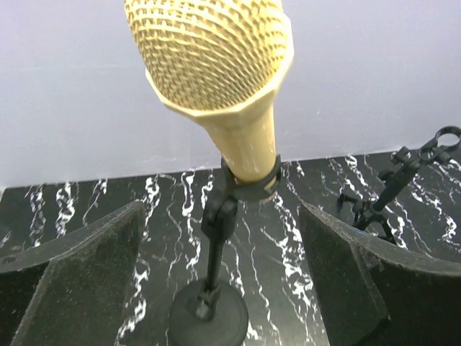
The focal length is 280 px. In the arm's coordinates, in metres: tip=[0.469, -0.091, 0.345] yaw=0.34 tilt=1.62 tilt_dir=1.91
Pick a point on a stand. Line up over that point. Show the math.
Stand: pixel (209, 311)
Where the gripper would land: (221, 209)
Offset right in the image ≈ 0.003 m
Offset up in the image ≈ 0.008 m (measured parallel to the ground, though from here the point appears below the landing spot)
Image right, in the arm's axes = (cos(yaw), sin(yaw)) = (cos(0.34), sin(0.34)) = (0.943, 0.333)
Image up, in the arm's axes = (-sin(yaw), cos(yaw)) = (-0.333, 0.943)
Move = offset right * image right + offset up * image up = 0.003 * (0.943, 0.333) + 0.008 * (-0.333, 0.943) = (0.000, 0.009) m
Goal = tip + move = (0.469, -0.091) + (0.000, 0.009) = (0.469, -0.082) m
Length of the move = sqrt(0.000^2 + 0.009^2) = 0.009 m
Lined up before moving (within 0.02 m)? 0.009 < 0.02, so yes
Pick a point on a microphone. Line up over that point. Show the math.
Microphone: pixel (217, 55)
Where the gripper would land: (221, 209)
Offset right in the image ≈ -0.009 m
Offset up in the image ≈ -0.013 m (measured parallel to the ground, though from here the point appears above the landing spot)
Image right, in the arm's axes = (cos(yaw), sin(yaw)) = (cos(0.34), sin(0.34)) = (0.943, 0.333)
Image up, in the arm's axes = (-sin(yaw), cos(yaw)) = (-0.333, 0.943)
Move = offset right * image right + offset up * image up = -0.009 * (0.943, 0.333) + (-0.013) * (-0.333, 0.943) = (-0.004, -0.015) m
Goal = tip + move = (0.469, -0.091) + (-0.004, -0.015) = (0.465, -0.106) m
Length of the move = sqrt((-0.004)^2 + (-0.015)^2) = 0.016 m
Lined up before moving (within 0.02 m)? 0.016 < 0.02, so yes
